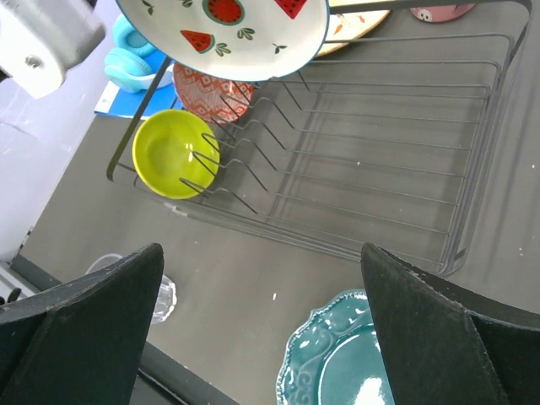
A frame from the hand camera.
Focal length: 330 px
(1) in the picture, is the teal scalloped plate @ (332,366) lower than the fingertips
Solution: Yes.
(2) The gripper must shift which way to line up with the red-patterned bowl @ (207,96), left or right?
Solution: My answer: left.
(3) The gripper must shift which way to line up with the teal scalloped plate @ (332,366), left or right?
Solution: My answer: right.
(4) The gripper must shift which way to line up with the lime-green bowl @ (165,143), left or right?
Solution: My answer: left.
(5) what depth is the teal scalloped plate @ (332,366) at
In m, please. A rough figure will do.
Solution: It's 0.32m away.
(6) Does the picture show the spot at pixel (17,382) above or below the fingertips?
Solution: In the picture, the spot at pixel (17,382) is below the fingertips.
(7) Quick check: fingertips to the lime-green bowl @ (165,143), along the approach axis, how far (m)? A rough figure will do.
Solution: That'd be 0.25m.
